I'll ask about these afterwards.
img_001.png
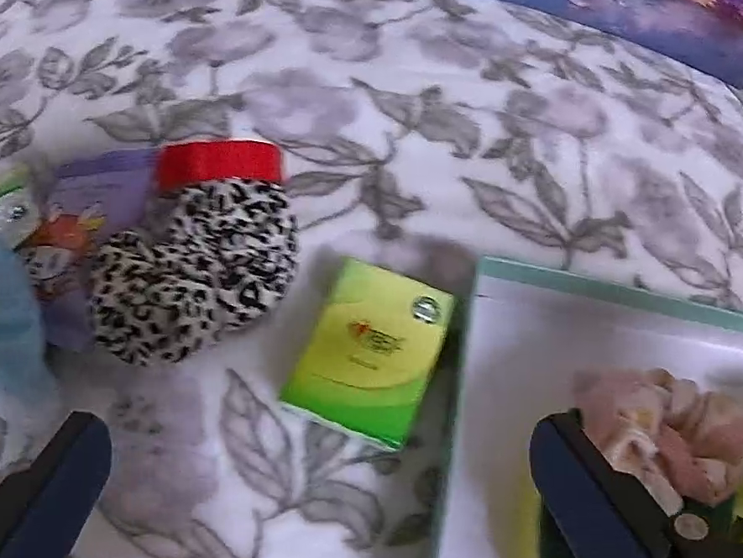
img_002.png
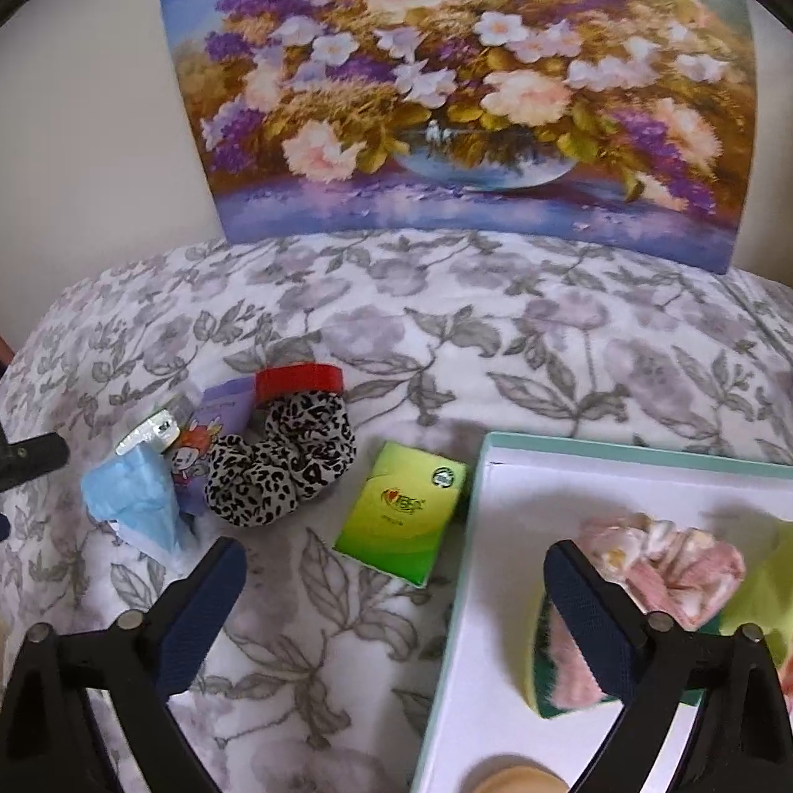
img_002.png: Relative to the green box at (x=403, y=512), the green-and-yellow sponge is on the right in the image.
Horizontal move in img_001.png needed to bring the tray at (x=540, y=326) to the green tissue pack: left.
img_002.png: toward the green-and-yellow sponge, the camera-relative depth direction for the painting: closer
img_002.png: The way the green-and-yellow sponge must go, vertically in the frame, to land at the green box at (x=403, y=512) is up.
